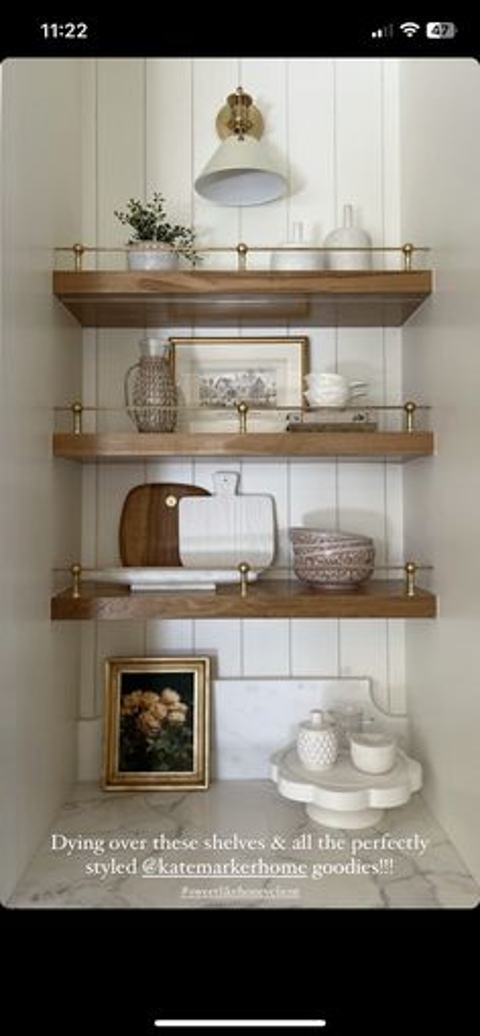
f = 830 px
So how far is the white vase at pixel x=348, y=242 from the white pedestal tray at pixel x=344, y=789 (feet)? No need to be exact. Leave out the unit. 4
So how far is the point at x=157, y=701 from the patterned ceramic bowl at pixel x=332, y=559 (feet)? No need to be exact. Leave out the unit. 2
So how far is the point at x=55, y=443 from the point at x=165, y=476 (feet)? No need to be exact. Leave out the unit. 1
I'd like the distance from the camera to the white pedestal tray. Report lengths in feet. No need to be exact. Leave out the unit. 6
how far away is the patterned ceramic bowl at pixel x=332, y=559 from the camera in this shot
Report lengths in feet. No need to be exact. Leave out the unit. 6
